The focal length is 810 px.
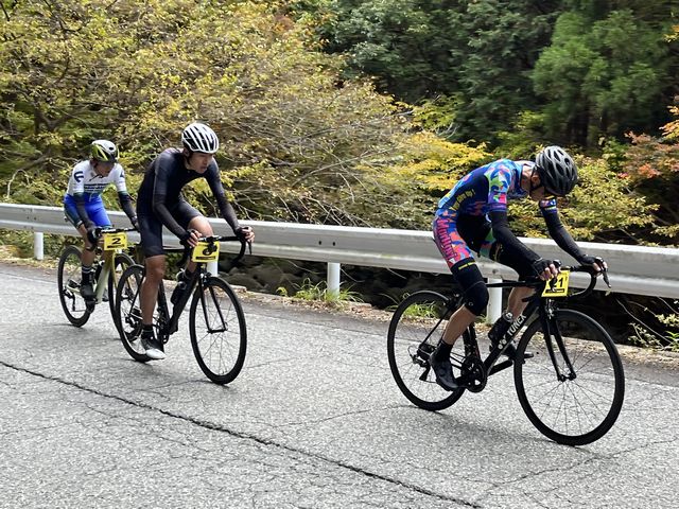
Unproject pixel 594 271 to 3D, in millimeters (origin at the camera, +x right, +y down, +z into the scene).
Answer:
(1523, 104, 4855)

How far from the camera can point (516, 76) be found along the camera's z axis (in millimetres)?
22203

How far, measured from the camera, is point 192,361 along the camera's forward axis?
691 cm

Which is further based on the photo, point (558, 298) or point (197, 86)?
point (197, 86)

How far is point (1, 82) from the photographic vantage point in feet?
54.8

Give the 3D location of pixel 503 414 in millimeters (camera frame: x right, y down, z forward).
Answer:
(1100, 1071, 5457)

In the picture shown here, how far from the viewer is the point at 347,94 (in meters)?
19.7

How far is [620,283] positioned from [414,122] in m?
14.5

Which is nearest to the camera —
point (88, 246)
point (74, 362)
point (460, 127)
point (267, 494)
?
point (267, 494)

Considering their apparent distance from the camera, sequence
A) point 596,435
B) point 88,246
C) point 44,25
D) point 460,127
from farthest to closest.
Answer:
point 460,127, point 44,25, point 88,246, point 596,435

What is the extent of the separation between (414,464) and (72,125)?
1621cm

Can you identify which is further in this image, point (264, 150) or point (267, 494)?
point (264, 150)

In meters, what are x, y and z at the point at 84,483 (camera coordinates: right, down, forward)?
(-1.31, 1.17, 4.16)

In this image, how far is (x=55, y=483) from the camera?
417 cm

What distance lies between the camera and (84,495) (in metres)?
4.00

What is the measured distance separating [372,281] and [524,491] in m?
16.1

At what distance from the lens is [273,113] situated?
713 inches

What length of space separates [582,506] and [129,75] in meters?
15.2

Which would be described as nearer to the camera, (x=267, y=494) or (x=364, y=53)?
(x=267, y=494)

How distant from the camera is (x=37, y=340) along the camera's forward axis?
761 cm

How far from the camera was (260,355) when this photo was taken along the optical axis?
7148 mm

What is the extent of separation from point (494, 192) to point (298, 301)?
5.43 metres

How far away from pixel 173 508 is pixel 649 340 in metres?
5.96
